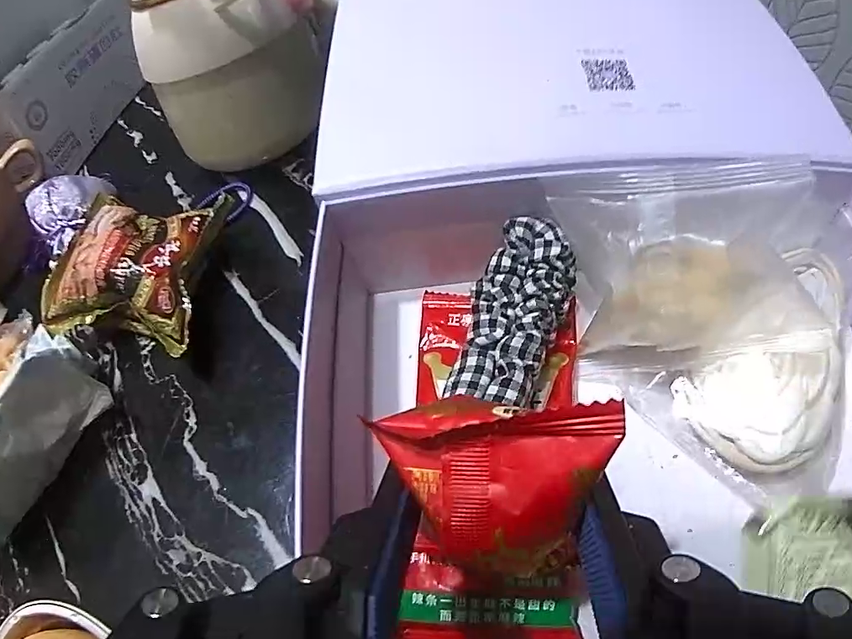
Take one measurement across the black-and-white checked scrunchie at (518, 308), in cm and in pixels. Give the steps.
Actual size ≈ 3.1 cm
Edges: (472, 300), (562, 324)
Apparent size = sqrt((562 - 472)^2 + (324 - 300)^2) = 93 px
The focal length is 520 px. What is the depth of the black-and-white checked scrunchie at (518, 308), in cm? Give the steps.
Distance from the camera = focal length * actual size / apparent size = 520 * 3.1 / 93 = 17.3 cm
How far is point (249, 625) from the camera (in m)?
0.063
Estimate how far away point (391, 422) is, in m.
0.108
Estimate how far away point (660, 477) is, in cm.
16.6
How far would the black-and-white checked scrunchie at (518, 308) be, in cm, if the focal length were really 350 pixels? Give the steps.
Distance from the camera = focal length * actual size / apparent size = 350 * 3.1 / 93 = 11.7 cm
